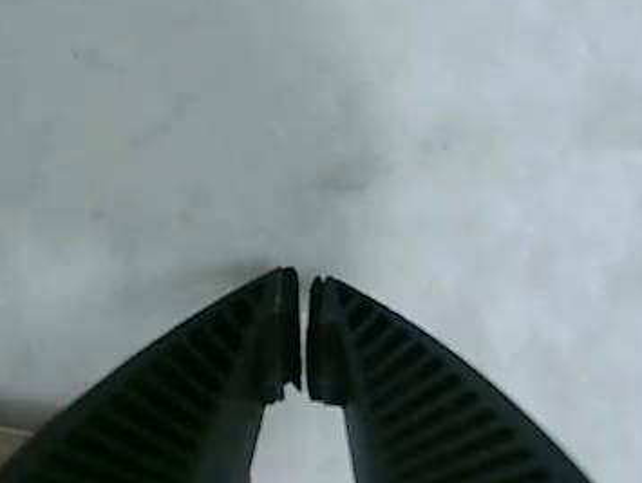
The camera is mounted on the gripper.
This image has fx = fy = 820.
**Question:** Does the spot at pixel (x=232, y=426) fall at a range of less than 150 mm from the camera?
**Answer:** Yes

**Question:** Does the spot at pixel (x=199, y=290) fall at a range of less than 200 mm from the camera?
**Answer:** Yes

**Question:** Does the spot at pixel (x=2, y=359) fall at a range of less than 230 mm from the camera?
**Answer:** Yes

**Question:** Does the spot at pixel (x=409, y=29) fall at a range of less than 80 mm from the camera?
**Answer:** No

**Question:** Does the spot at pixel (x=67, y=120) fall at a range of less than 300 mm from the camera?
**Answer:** Yes

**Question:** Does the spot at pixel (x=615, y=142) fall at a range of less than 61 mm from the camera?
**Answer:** No

